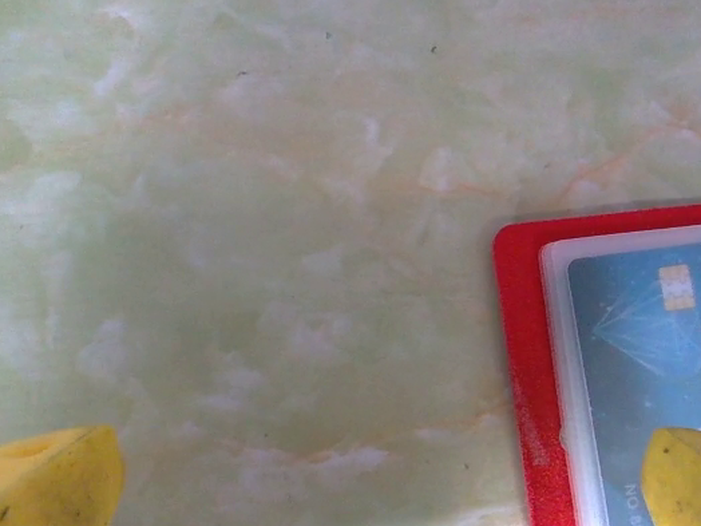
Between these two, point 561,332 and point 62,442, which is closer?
point 62,442

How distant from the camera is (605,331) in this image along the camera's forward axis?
125 mm

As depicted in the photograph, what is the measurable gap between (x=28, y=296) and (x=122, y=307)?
0.85 inches

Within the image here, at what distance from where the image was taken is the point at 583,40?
143 millimetres

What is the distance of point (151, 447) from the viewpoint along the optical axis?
12.5cm

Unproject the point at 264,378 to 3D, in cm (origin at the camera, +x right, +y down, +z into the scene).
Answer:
(-2.1, 2.8, 12.8)

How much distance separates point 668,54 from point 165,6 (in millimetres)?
139

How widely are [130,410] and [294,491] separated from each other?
0.043 metres

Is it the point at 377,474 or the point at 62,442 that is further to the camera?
the point at 377,474

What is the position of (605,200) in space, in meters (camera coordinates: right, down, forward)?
(0.069, -0.017, 0.139)

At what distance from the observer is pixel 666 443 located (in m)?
0.083

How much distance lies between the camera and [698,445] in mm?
78

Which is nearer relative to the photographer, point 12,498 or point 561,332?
point 12,498

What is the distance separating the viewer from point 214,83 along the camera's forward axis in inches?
5.30

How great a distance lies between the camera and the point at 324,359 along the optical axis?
130 millimetres

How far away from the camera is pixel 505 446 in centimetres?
13.0

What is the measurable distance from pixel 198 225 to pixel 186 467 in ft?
0.189

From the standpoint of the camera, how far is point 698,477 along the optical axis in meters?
0.075

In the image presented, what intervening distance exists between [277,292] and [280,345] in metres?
0.013

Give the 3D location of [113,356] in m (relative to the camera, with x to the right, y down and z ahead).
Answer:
(-0.056, 0.022, 0.126)

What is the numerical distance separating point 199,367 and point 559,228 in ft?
0.320
